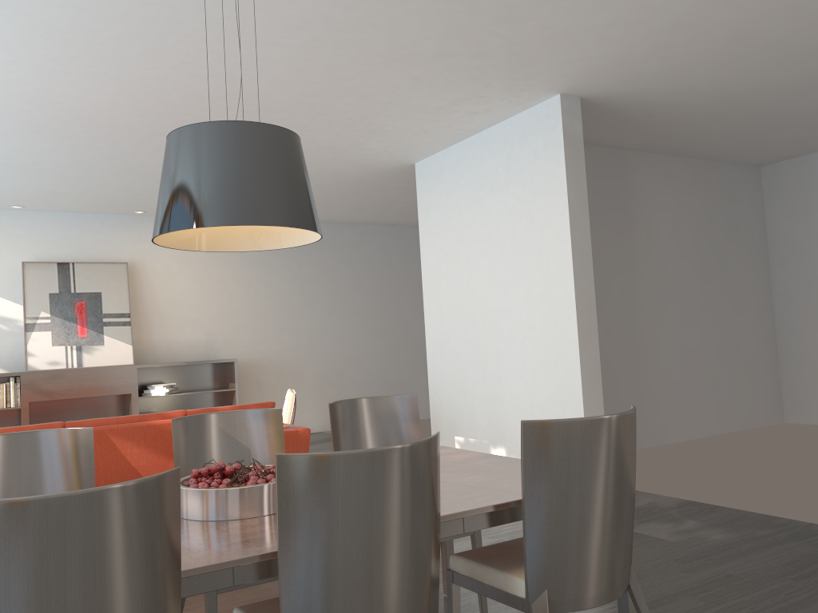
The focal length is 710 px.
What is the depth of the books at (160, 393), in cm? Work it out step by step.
Edges: (142, 393), (178, 392)
Physical span ≈ 44.9 cm
Apparent span = √((178 - 142)² + (393 - 392)²) = 36 px
Depth = focal length · physical span / apparent span = 710 · 44.9 / 36 = 885.5 cm
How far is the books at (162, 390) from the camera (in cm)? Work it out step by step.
Edges: (143, 391), (178, 389)
Physical span ≈ 44.3 cm
Apparent span = √((178 - 143)² + (391 - 389)²) = 35 px
Depth = focal length · physical span / apparent span = 710 · 44.3 / 35 = 898.7 cm
